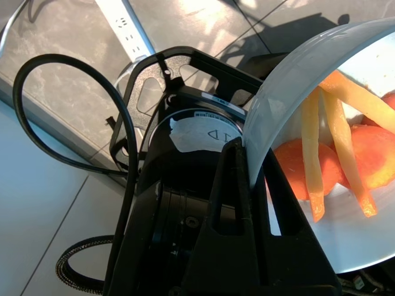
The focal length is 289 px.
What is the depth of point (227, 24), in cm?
68.1
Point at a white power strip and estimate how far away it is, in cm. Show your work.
Position in the image: (126, 30)
Endpoints: (114, 32), (137, 18)
Size in pixels = √((137 - 114)² + (32 - 18)²) = 27 px
True size ≈ 6.3 cm
Depth = focal length · true size / size in pixels = 289 · 6.3 / 27 = 67.4 cm
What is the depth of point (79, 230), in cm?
78.2
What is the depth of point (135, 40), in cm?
68.9
